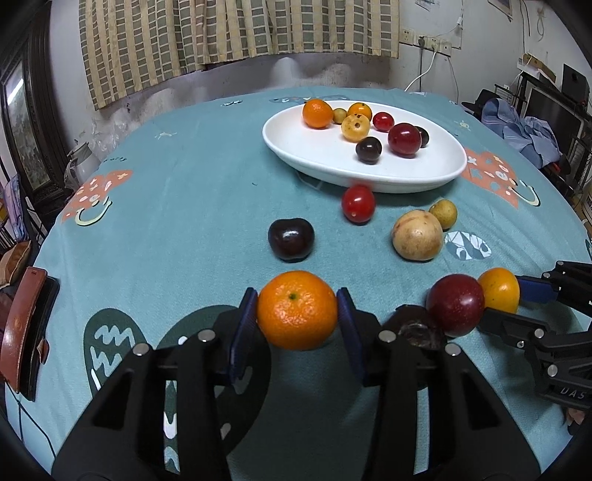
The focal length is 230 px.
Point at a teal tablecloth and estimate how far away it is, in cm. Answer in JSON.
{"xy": [177, 192], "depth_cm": 22.4}
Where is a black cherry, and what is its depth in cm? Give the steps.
Position in the image: (291, 239)
Edges: (268, 240), (314, 240)
Apparent size = 314 - 268 = 46 px
Physical size: about 3.1 cm
Depth = focal length * physical size / apparent size = 230 * 3.1 / 46 = 15.5 cm
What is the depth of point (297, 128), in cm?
30.0
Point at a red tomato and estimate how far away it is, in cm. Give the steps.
Position in the image: (358, 204)
Edges: (358, 184), (358, 225)
Apparent size = 225 - 184 = 41 px
Physical size: about 3.2 cm
Depth = focal length * physical size / apparent size = 230 * 3.2 / 41 = 18.0 cm
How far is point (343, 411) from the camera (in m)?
0.090
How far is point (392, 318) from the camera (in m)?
0.111
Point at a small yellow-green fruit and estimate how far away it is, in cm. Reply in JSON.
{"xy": [443, 212], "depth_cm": 16.1}
